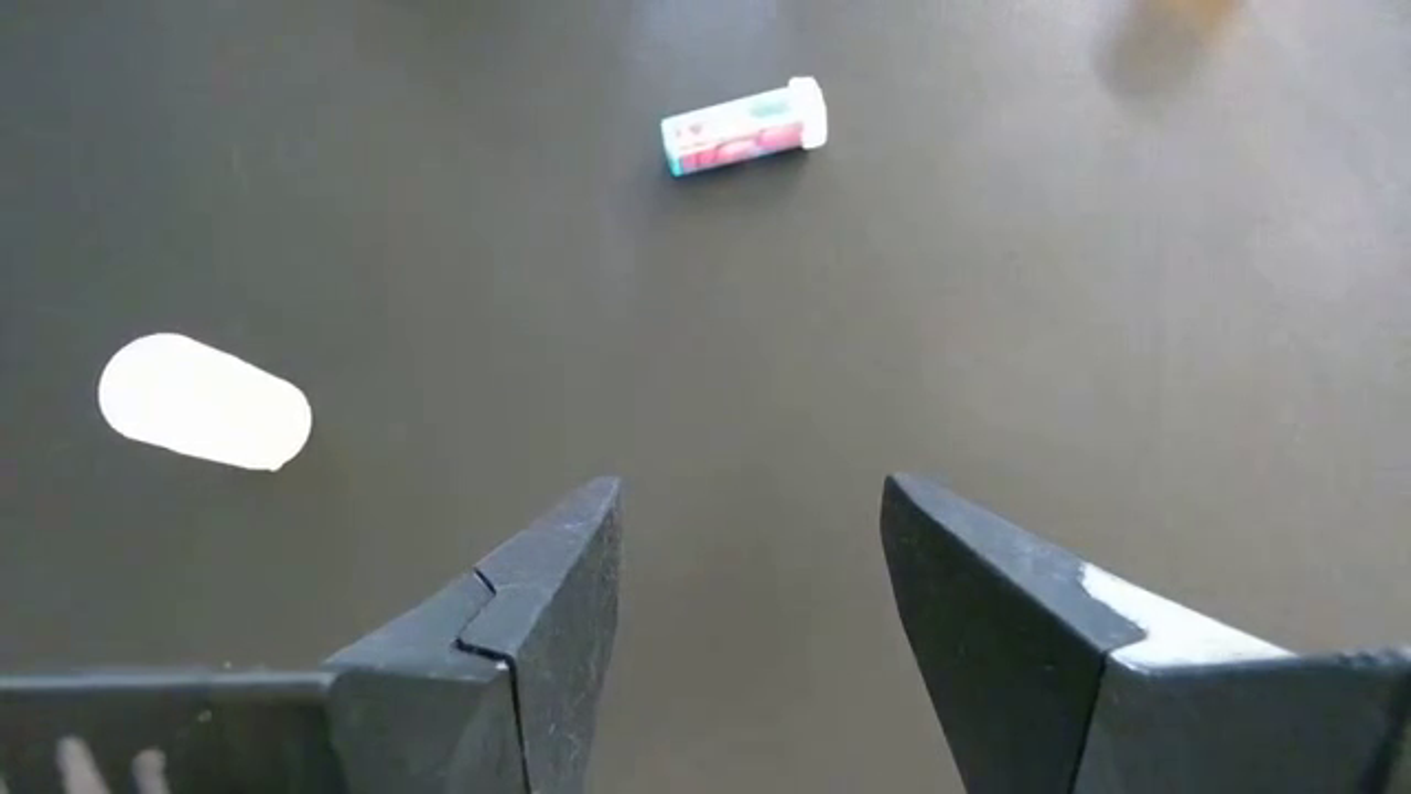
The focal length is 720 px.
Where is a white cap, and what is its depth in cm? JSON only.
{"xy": [805, 89], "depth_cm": 27.9}
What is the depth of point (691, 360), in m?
0.274
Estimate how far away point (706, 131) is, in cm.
27.8
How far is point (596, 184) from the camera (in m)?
0.291
